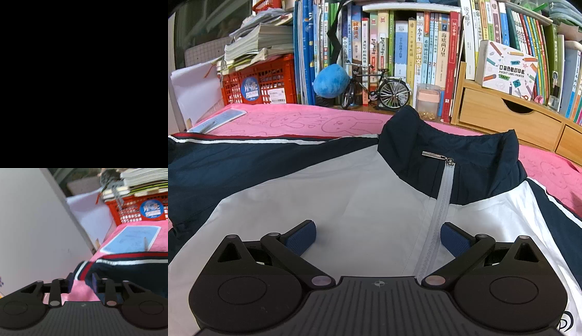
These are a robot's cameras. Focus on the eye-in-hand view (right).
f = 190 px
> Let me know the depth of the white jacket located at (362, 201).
It's about 17.5cm away.
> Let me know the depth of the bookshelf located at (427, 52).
It's about 32.3cm away.
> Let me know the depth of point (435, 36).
It's about 29.4cm away.
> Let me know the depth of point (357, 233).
It's about 14.9cm away.
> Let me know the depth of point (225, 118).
It's about 39.1cm away.
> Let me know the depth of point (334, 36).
It's about 32.6cm away.
